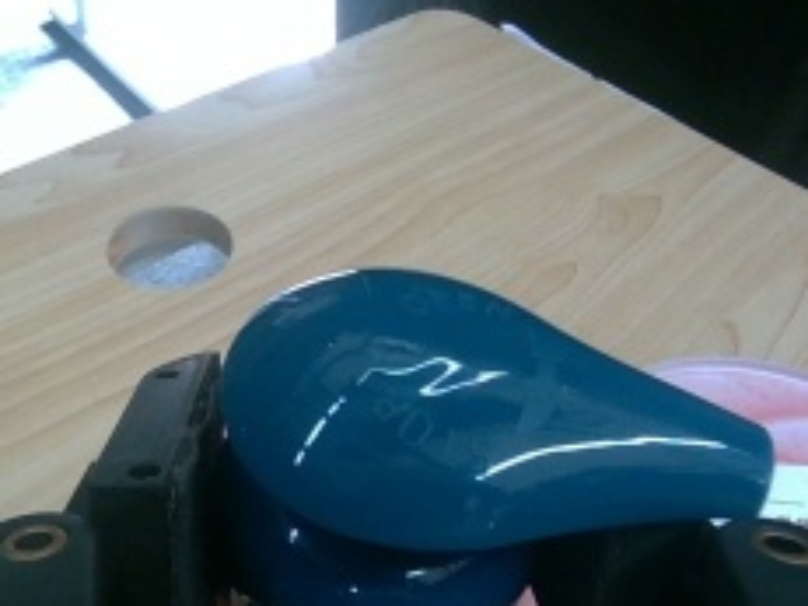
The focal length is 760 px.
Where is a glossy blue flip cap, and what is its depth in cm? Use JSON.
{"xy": [438, 429], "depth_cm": 7.7}
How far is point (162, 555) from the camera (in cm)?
7.6
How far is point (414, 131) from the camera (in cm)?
36.2
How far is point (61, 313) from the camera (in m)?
0.281
